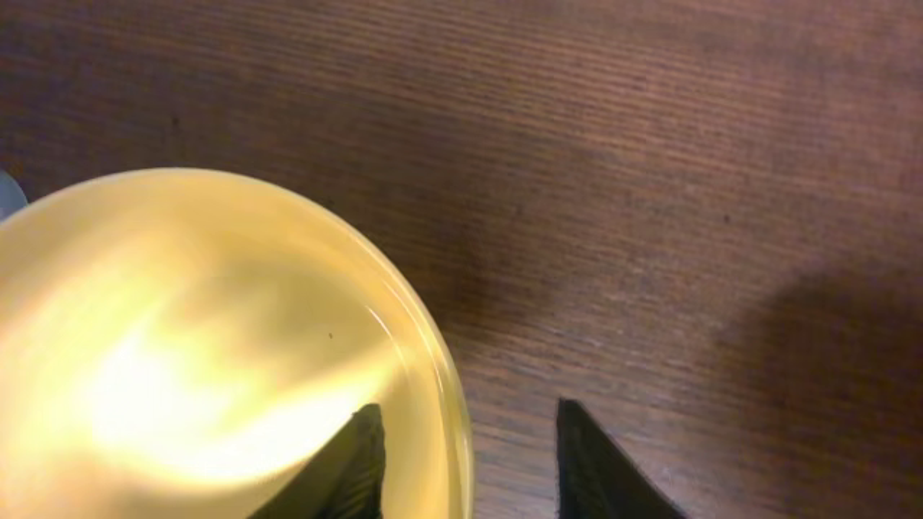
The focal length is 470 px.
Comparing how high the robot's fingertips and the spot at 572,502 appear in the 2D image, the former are higher.
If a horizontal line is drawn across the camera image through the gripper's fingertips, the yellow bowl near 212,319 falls above it.
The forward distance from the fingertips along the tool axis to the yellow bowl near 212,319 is 0.039 m.
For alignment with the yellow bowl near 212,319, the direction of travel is left.
